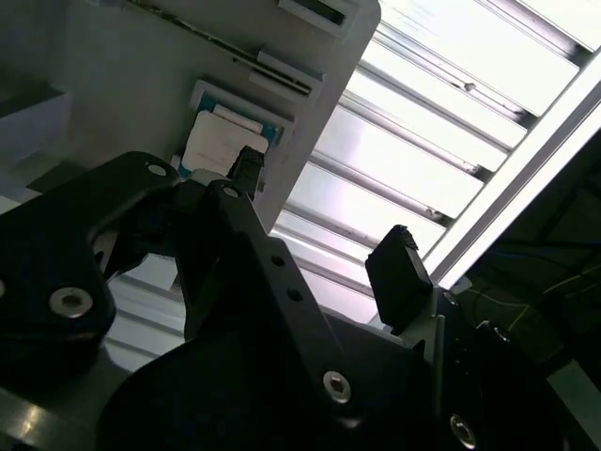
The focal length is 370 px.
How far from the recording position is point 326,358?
6.7 cm

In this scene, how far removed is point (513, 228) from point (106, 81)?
1.252m

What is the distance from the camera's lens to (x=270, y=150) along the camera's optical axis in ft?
0.741

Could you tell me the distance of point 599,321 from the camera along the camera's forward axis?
1.370 metres

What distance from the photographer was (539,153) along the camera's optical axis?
0.231 metres

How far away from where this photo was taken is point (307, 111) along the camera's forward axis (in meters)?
0.215

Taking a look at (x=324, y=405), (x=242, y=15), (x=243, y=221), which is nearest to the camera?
(x=324, y=405)

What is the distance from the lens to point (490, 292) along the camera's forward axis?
1340 mm

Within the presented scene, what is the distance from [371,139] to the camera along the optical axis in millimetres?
230

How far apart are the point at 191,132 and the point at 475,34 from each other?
0.165 m

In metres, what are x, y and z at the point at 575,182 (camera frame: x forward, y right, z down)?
(1.092, 0.820, -0.119)

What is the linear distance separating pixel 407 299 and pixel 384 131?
0.130 meters

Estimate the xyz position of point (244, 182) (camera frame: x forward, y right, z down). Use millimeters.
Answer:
(128, -19, -14)

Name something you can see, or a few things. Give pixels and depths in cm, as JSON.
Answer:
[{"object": "cpu", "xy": [210, 149], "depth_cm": 21.4}]

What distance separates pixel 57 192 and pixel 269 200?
16.8cm

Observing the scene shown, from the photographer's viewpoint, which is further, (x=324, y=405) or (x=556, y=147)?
(x=556, y=147)

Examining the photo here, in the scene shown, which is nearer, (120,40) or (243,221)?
(243,221)

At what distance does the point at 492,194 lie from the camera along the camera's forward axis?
24.7 centimetres
